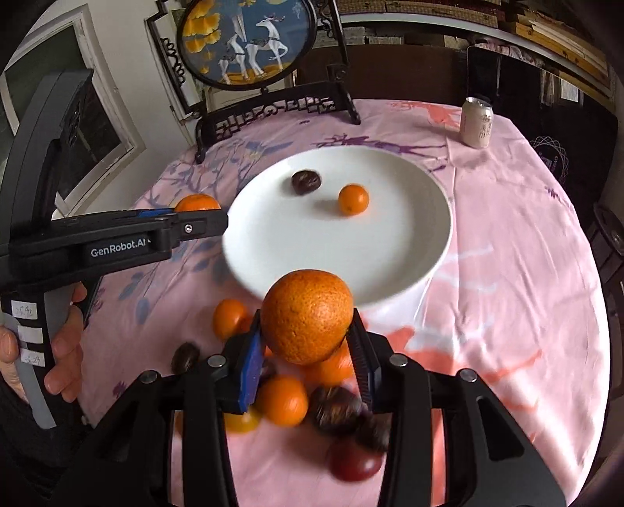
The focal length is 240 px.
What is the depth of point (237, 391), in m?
0.065
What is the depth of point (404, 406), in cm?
5.3
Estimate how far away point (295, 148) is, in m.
0.413
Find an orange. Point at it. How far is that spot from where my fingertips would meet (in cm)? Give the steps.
Where the fingertips would meet: pixel (310, 320), depth: about 12.9 cm
Orange: pixel (307, 321), depth: about 10.0 cm
Forward = object depth - fingertip depth = 10.0 - 12.9 = -2.9 cm
Right of the fingertips: about -0.2 cm
Down from the fingertips: about -0.8 cm
Distance = sqrt(forward^2 + right^2 + down^2) = sqrt((-2.9)^2 + (-0.2)^2 + (-0.8)^2) = 3.0 cm
